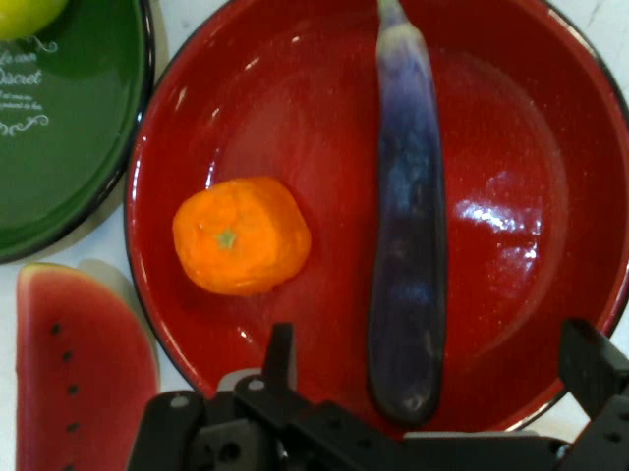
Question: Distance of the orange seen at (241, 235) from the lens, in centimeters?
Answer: I'd estimate 27.9 cm.

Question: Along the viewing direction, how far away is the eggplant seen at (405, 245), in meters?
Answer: 0.273 m or so.

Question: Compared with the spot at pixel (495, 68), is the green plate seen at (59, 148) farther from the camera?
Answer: Yes

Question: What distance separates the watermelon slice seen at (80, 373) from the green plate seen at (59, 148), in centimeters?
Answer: 13.7 cm

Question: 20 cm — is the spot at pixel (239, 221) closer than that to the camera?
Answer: No

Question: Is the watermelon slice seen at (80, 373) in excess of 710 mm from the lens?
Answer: No

